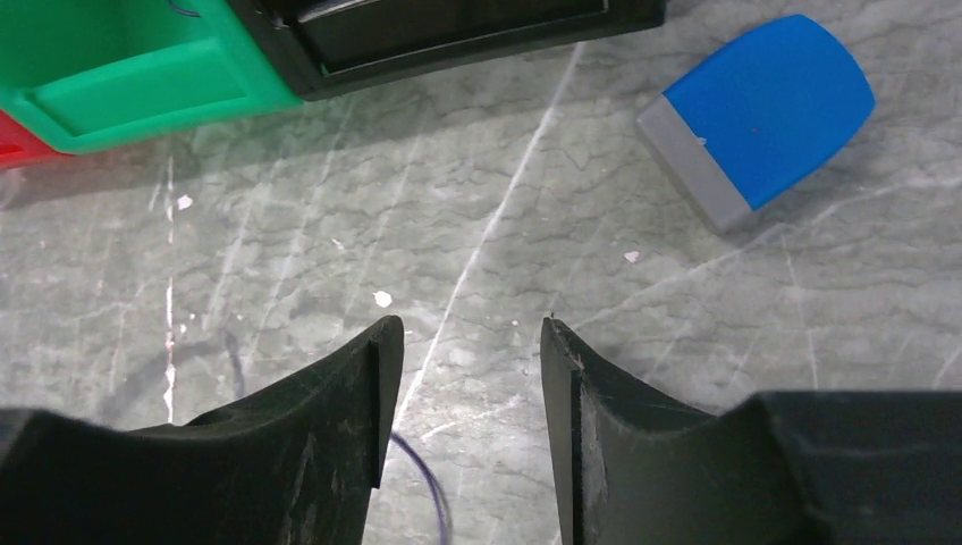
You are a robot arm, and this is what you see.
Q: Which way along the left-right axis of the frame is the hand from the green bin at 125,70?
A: right
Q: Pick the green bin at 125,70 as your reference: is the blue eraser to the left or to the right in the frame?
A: right
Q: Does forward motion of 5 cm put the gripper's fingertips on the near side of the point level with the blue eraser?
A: no
